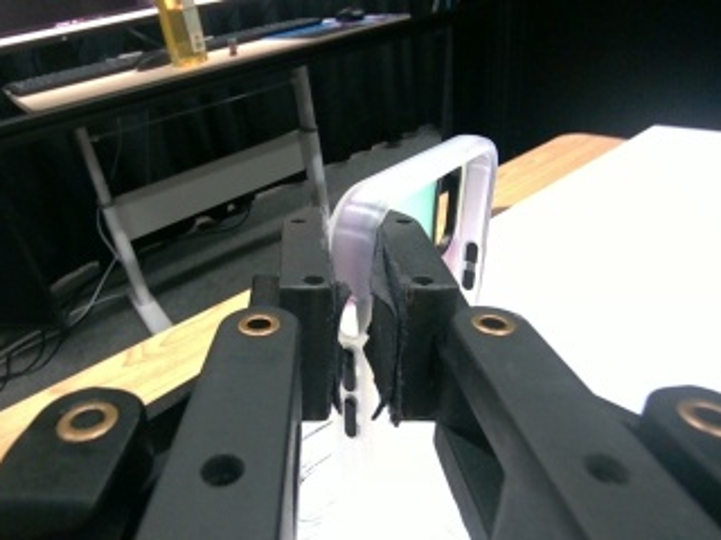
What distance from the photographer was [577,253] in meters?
0.377

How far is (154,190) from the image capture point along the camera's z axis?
1.494 meters

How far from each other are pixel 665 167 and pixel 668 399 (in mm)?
494

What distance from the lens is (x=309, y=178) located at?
5.855ft

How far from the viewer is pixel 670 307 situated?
31.5 centimetres

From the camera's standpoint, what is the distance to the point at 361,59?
224.9cm

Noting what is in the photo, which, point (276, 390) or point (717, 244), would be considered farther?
point (717, 244)

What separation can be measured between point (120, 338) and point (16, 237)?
1.502ft

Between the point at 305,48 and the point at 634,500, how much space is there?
3.774 feet

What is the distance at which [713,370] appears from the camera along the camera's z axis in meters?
0.269

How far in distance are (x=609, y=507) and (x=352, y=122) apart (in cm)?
240.1

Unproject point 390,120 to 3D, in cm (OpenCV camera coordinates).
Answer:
(14.6, -75.1, 247.7)

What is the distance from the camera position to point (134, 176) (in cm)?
167.2

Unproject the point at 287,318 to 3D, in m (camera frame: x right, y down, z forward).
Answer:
(-0.012, 0.008, 0.077)

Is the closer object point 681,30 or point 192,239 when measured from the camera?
point 681,30

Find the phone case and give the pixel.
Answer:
(420,192)

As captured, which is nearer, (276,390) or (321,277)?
(276,390)

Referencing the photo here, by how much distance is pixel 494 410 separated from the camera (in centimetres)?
6.5
